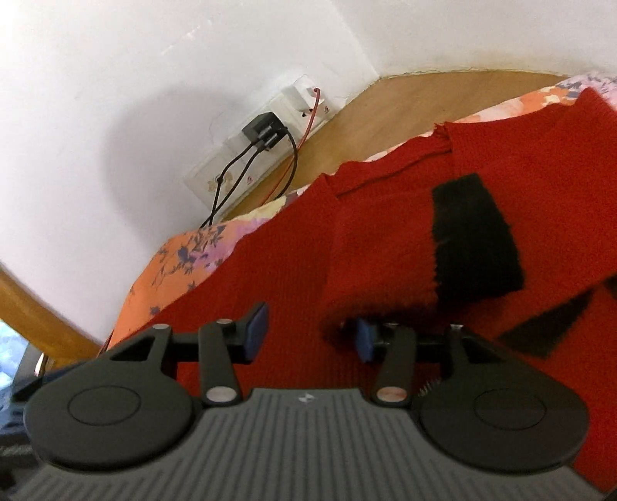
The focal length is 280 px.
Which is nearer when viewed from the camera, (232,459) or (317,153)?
(232,459)

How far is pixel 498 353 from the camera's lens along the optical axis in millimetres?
68

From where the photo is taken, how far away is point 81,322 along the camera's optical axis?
15.05 inches

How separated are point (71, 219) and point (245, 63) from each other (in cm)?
37.4

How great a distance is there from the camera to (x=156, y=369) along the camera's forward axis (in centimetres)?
6.2

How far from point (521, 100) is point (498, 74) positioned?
127 millimetres

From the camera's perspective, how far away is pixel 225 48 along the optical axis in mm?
377

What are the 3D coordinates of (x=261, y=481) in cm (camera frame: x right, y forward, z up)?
(-0.8, 3.3, -3.8)

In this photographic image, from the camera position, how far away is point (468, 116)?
29.0cm

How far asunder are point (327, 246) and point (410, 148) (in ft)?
0.45

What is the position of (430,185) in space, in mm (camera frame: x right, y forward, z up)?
(102, 228, 45)

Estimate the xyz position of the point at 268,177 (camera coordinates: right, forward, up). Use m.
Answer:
(-0.069, 0.475, 0.103)

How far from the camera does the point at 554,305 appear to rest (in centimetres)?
10.4

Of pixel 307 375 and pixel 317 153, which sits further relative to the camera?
pixel 317 153

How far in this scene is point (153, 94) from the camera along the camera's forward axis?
1.147 ft

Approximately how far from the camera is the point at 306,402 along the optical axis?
54mm

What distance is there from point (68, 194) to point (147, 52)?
0.804ft

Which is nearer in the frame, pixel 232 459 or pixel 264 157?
pixel 232 459

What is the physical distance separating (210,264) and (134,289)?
15.7 cm

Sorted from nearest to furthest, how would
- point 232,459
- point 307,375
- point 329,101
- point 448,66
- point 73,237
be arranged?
point 232,459, point 307,375, point 73,237, point 448,66, point 329,101

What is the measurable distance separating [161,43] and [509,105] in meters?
0.47

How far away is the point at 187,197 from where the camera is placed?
43.2 centimetres

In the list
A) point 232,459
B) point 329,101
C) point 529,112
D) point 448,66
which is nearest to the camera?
point 232,459
